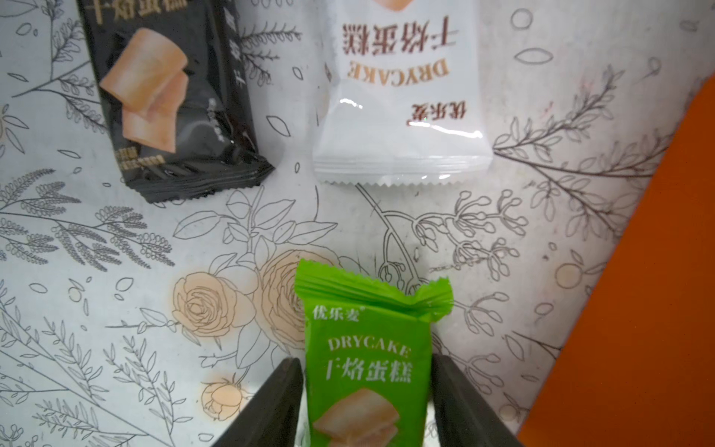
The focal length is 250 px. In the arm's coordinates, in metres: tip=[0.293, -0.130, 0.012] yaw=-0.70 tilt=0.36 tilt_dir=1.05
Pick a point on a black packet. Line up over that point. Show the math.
Black packet: at (174, 96)
Going straight down, the gripper lands at: (361, 367)
Offset right in the picture ≈ -0.055 m
Offset up in the picture ≈ 0.088 m
Picture right, in the arm's axes = (cos(yaw), sin(yaw)) = (cos(-0.70), sin(-0.70)) = (0.765, -0.644)
Picture up, in the arm's axes = (-sin(yaw), cos(yaw)) = (0.644, 0.765)
Move = offset right * picture right + offset up * picture up = -0.055 * (0.765, -0.644) + 0.088 * (0.644, 0.765) = (0.015, 0.103) m
Target = tip + move = (0.293, -0.130) + (0.015, 0.103) = (0.308, -0.027) m
Length of the move = sqrt(0.015^2 + 0.103^2) = 0.104 m
Lined up already (within 0.02 m)? 0.104 >= 0.02, so no
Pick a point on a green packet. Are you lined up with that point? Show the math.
Green packet: at (369, 333)
Going straight down, the gripper lands at: (361, 367)
Offset right in the picture ≈ 0.003 m
Offset up in the picture ≈ 0.020 m
Picture right, in the arm's axes = (cos(yaw), sin(yaw)) = (cos(-0.70), sin(-0.70)) = (0.765, -0.644)
Picture up, in the arm's axes = (-sin(yaw), cos(yaw)) = (0.644, 0.765)
Move = offset right * picture right + offset up * picture up = 0.003 * (0.765, -0.644) + 0.020 * (0.644, 0.765) = (0.015, 0.013) m
Target = tip + move = (0.293, -0.130) + (0.015, 0.013) = (0.308, -0.117) m
Length of the move = sqrt(0.015^2 + 0.013^2) = 0.01985 m
Lined up (within 0.02 m)? 0.01985 < 0.02, so yes
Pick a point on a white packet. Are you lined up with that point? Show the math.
White packet: at (398, 96)
Going straight down, the gripper lands at: (361, 367)
Offset right in the picture ≈ 0.011 m
Offset up in the picture ≈ 0.086 m
Picture right, in the arm's axes = (cos(yaw), sin(yaw)) = (cos(-0.70), sin(-0.70)) = (0.765, -0.644)
Picture up, in the arm's axes = (-sin(yaw), cos(yaw)) = (0.644, 0.765)
Move = offset right * picture right + offset up * picture up = 0.011 * (0.765, -0.644) + 0.086 * (0.644, 0.765) = (0.064, 0.059) m
Target = tip + move = (0.293, -0.130) + (0.064, 0.059) = (0.357, -0.071) m
Length of the move = sqrt(0.064^2 + 0.059^2) = 0.087 m
Lined up (within 0.02 m)? 0.087 >= 0.02, so no
